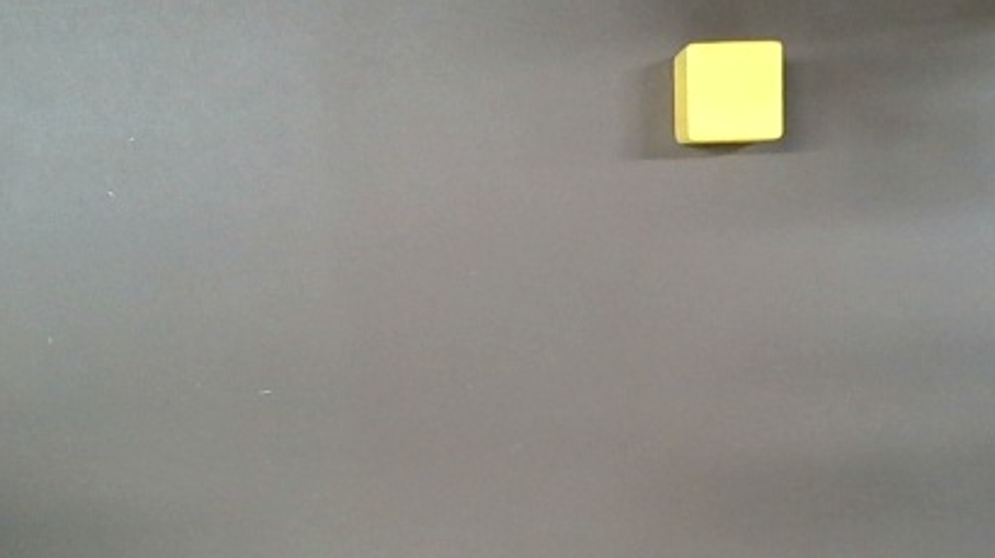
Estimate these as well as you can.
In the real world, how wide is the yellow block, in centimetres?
5.4 cm

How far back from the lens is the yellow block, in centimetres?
47.7 cm

